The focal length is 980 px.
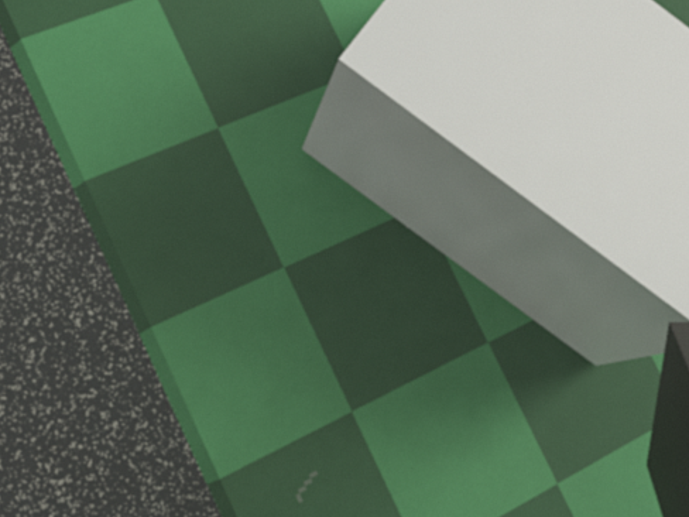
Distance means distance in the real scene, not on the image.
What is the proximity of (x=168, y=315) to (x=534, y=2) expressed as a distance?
73 mm

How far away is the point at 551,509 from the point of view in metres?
0.16

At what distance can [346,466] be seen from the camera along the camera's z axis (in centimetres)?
15.6

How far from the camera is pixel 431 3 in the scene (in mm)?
128

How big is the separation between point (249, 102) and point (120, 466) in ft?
2.73

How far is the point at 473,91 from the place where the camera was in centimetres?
12.6

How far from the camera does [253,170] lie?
6.37 inches

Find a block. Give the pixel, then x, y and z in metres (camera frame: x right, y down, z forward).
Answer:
[564, 134], at (0.029, -0.016, 0.127)

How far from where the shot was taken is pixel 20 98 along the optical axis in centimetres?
99.0

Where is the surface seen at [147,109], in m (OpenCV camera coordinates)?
(-0.032, -0.024, 0.161)

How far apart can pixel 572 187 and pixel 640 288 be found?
1.6cm

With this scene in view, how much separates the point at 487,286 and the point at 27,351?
85.2cm

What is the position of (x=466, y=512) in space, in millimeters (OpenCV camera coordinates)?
(19, 40, 157)

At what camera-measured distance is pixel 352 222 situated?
0.16m

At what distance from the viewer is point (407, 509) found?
156 mm
